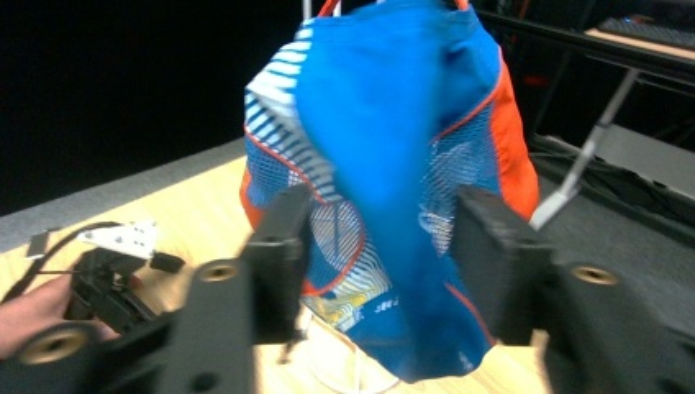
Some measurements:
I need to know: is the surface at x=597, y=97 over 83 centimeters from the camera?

yep

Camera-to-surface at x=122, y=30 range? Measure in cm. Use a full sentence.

The distance between the lens and the surface at x=122, y=30 is 121 centimeters.

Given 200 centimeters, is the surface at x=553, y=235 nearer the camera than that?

yep

